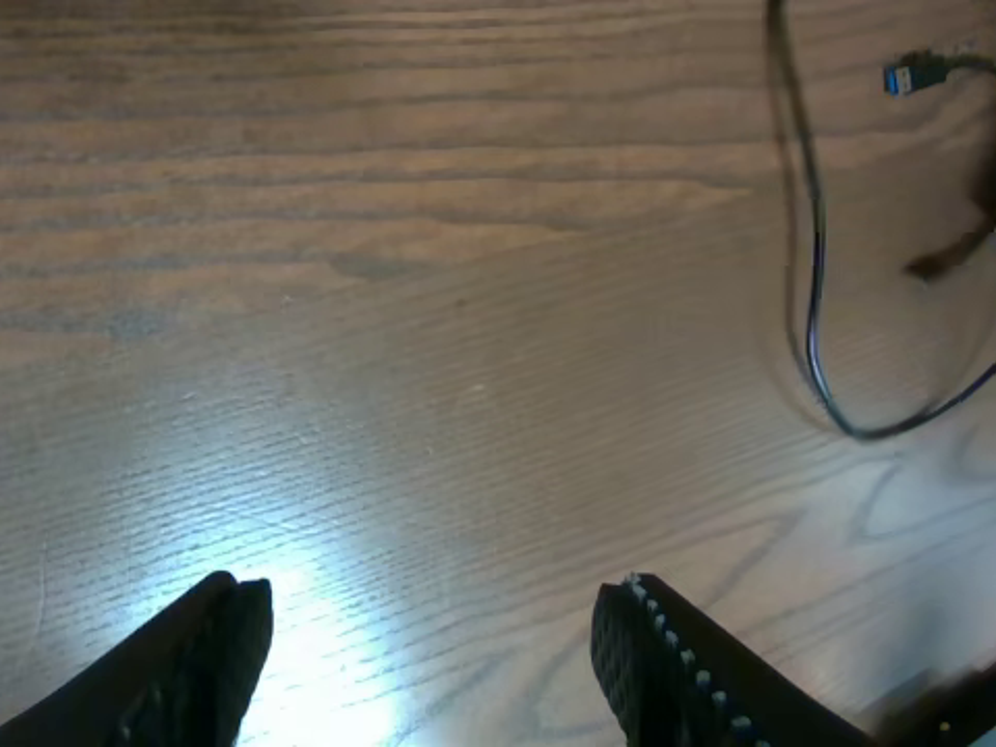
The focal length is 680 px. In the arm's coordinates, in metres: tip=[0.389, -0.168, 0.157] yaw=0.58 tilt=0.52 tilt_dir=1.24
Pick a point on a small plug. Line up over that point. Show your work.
Small plug: pixel (920, 69)
Where the gripper would land: (243, 405)
Error right in the image ≈ 0.349 m
Error up in the image ≈ 0.157 m
Image right, in the arm's axes = (cos(yaw), sin(yaw)) = (cos(0.58), sin(0.58)) = (0.836, 0.548)
Image up, in the arm's axes = (-sin(yaw), cos(yaw)) = (-0.548, 0.836)
Move = error right × image right + error up × image up = 0.349 × (0.836, 0.548) + 0.157 × (-0.548, 0.836) = (0.206, 0.323) m
Goal = tip + move = (0.389, -0.168) + (0.206, 0.323) = (0.595, 0.155) m
Distance to move = √(0.206² + 0.323²) = 0.383 m
Lined up to begin with (within 0.02 m)? 0.383 ≥ 0.02, so no
